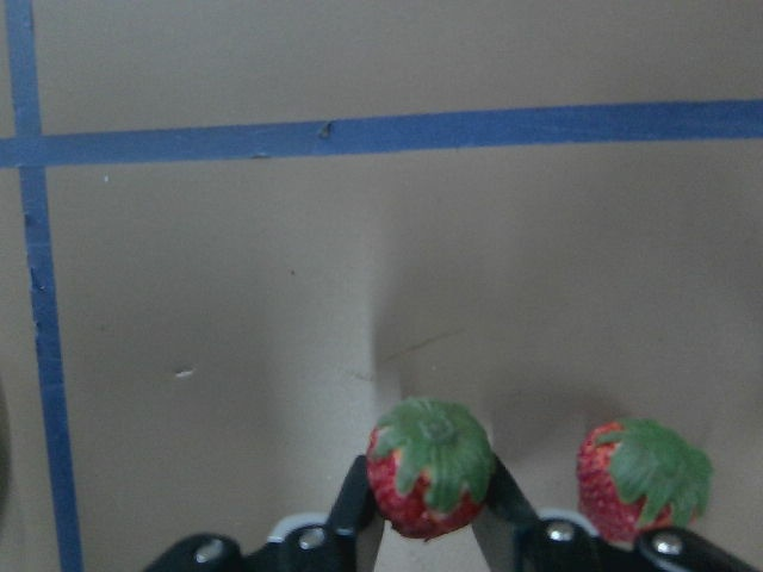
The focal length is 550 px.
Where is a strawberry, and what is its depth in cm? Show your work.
Location: (428, 471)
Opposite edges: (404, 401), (455, 528)
Size in pixels = √((455 − 404)² + (528 − 401)²) = 137 px
Physical size ≈ 3.2 cm
Distance = focal length × physical size ÷ size in pixels = 550 × 3.2 ÷ 137 = 12.8 cm
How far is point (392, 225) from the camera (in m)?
0.162
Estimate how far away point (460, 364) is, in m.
0.164
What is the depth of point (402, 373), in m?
0.168
